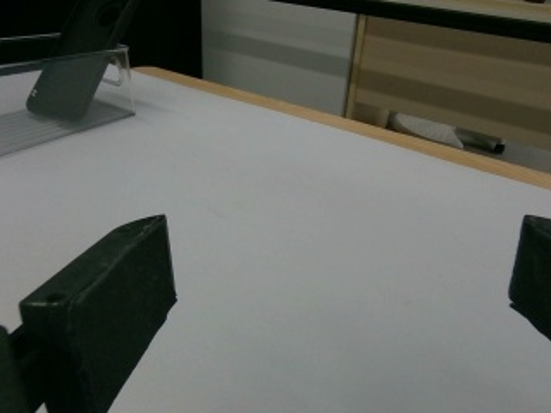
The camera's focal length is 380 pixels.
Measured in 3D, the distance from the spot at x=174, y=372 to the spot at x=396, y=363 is 11 centimeters.
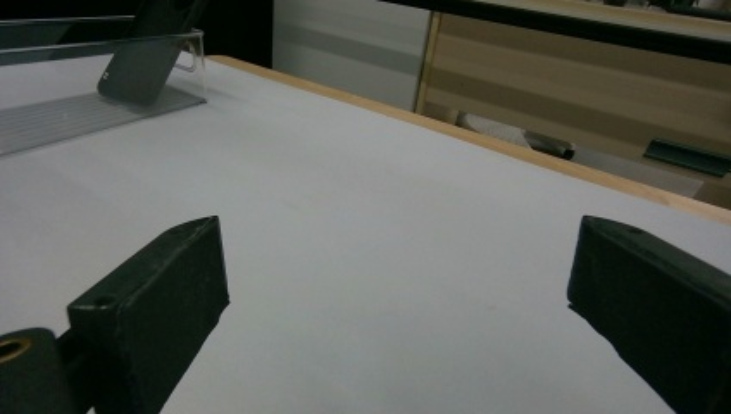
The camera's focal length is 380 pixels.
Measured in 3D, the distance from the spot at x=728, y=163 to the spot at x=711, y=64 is 30 centimeters.
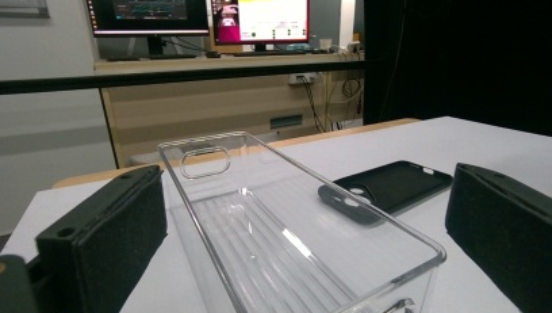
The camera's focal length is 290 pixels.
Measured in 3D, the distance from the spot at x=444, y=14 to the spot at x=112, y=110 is 158 centimeters.
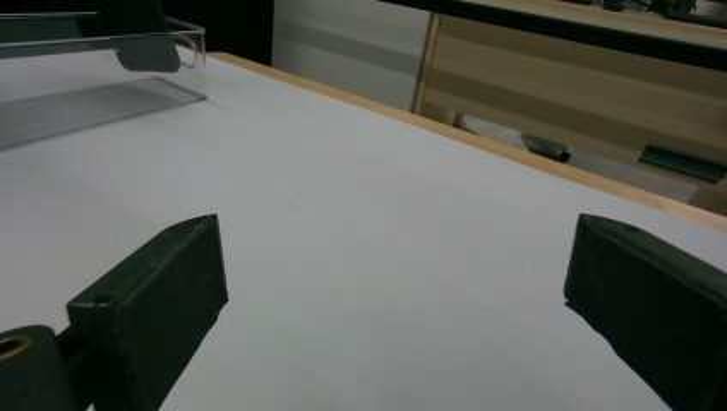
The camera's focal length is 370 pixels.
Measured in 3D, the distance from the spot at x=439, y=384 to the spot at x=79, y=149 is 32 centimeters.
